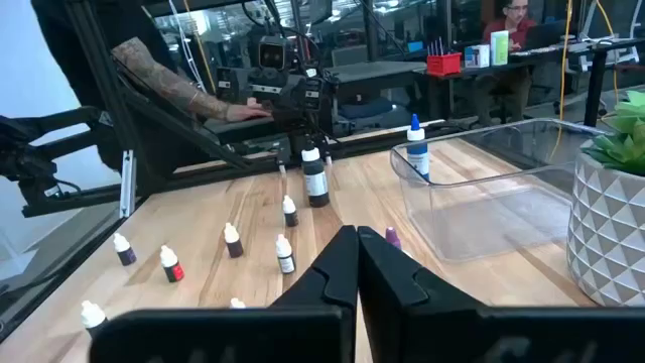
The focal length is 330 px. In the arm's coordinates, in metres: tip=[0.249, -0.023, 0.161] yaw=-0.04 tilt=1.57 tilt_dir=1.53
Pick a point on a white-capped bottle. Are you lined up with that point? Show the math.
White-capped bottle: at (283, 247)
Spot straight below the gripper: below the picture
Offset right in the picture ≈ -0.087 m
Offset up in the picture ≈ 0.238 m
Picture right, in the arm's axes = (cos(yaw), sin(yaw)) = (cos(-0.04), sin(-0.04)) = (0.999, -0.040)
Picture up, in the arm's axes = (-sin(yaw), cos(yaw)) = (0.040, 0.999)
Move = offset right * picture right + offset up * picture up = -0.087 * (0.999, -0.040) + 0.238 * (0.040, 0.999) = (-0.077, 0.241) m
Goal = tip + move = (0.249, -0.023) + (-0.077, 0.241) = (0.172, 0.218) m
Length of the move = sqrt((-0.077)^2 + 0.241^2) = 0.253 m
Lined up (within 0.02 m)? 0.253 >= 0.02, so no
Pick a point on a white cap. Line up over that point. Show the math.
White cap: at (93, 316)
Spot straight below the gripper: below the picture
Offset right in the picture ≈ -0.271 m
Offset up in the picture ≈ 0.159 m
Picture right, in the arm's axes = (cos(yaw), sin(yaw)) = (cos(-0.04), sin(-0.04)) = (0.999, -0.040)
Picture up, in the arm's axes = (-sin(yaw), cos(yaw)) = (0.040, 0.999)
Move = offset right * picture right + offset up * picture up = -0.271 * (0.999, -0.040) + 0.159 * (0.040, 0.999) = (-0.264, 0.170) m
Goal = tip + move = (0.249, -0.023) + (-0.264, 0.170) = (-0.015, 0.147) m
Length of the move = sqrt((-0.264)^2 + 0.170^2) = 0.314 m
Already lined up (within 0.02 m)? 0.314 >= 0.02, so no
